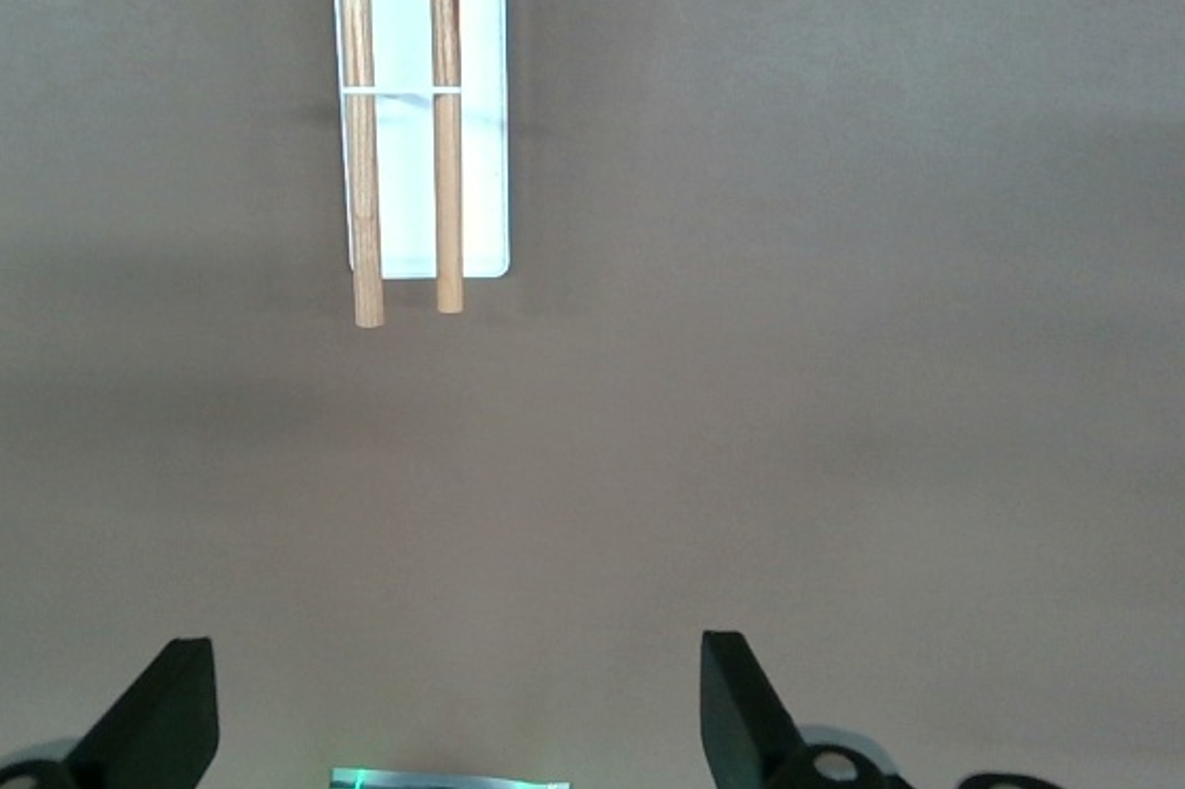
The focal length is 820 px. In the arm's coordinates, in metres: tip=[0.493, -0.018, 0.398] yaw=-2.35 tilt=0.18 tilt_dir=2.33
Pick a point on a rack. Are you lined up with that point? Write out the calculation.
Rack: pixel (481, 79)
Going straight down, the gripper lands at: (501, 274)
Gap right in the image ≈ -0.009 m
Gap up in the image ≈ 0.125 m
Image right, in the arm's axes = (cos(yaw), sin(yaw)) = (cos(-2.35), sin(-2.35)) = (-0.703, -0.711)
Image up, in the arm's axes = (-sin(yaw), cos(yaw)) = (0.711, -0.703)
Move = gap right * image right + gap up * image up = -0.009 * (-0.703, -0.711) + 0.125 * (0.711, -0.703) = (0.095, -0.081) m
New position = tip + move = (0.493, -0.018) + (0.095, -0.081) = (0.588, -0.099) m
Distance to move = sqrt(0.095^2 + (-0.081)^2) = 0.125 m
Lined up (within 0.02 m)? 0.125 >= 0.02, so no
